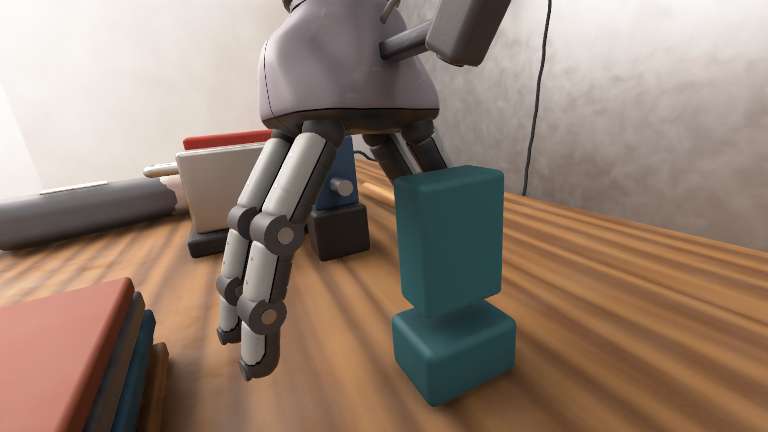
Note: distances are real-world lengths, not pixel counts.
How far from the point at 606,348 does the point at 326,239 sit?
0.252 metres

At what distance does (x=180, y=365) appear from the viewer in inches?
8.72

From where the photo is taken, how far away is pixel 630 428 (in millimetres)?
155

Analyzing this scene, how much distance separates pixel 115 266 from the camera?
1.303 feet

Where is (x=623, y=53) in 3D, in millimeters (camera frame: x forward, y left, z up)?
(816, -588, 399)

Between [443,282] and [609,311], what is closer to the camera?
[443,282]

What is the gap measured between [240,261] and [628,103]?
39.30 inches

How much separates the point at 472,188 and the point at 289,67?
0.097 metres

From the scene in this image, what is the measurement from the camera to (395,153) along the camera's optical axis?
21.7cm

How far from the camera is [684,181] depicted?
29.83 inches

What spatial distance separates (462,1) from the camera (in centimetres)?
10.7

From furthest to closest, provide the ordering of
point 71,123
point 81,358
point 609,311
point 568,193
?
point 71,123, point 568,193, point 609,311, point 81,358

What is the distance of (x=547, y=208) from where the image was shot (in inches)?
18.47

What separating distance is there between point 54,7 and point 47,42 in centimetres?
15.4

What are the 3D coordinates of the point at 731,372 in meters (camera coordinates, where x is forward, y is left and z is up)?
(0.180, -0.188, -0.085)

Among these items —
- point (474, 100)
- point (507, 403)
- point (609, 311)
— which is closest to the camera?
point (507, 403)

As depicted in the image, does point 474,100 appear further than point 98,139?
No

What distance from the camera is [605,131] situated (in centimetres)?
89.1

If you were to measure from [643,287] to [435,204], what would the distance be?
224mm

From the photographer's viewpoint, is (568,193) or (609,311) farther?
(568,193)

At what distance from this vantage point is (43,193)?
48.6 cm

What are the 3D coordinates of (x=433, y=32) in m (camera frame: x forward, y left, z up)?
(0.118, -0.018, 0.065)

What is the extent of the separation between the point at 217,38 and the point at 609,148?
1.867 meters
